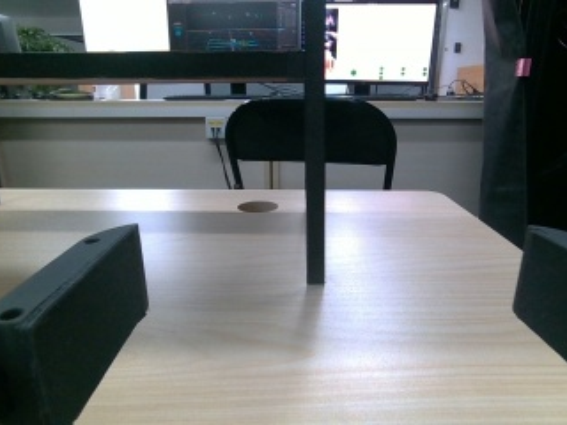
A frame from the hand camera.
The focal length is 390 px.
**Which is nearest the camera out of pixel x=465, y=176 and pixel x=383, y=252?
A. pixel x=465, y=176
B. pixel x=383, y=252**
B

**I wonder if pixel x=52, y=27 is further away from the camera than pixel x=156, y=388.
A. Yes
B. No**
A

**What's the range from the camera to pixel x=325, y=355?
A. 21.6 cm
B. 11.6 cm**
A

**Does pixel x=128, y=218 appear closer to the camera than pixel x=518, y=404 in this picture?
A. No
B. Yes**
A

**Please compute the straight-line distance between pixel x=128, y=218 and pixel x=52, y=27.
A. 929.2 cm
B. 468.1 cm
C. 235.8 cm**
B

